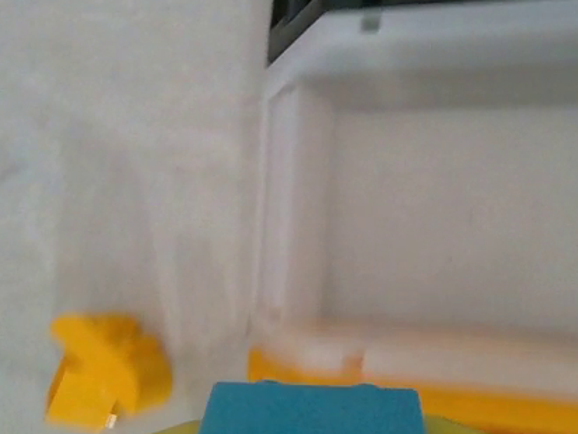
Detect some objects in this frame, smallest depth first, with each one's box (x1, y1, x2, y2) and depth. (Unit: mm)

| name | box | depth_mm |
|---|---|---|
| yellow toy block | [52, 314, 172, 414] | 258 |
| yellow toy block | [46, 357, 118, 433] | 271 |

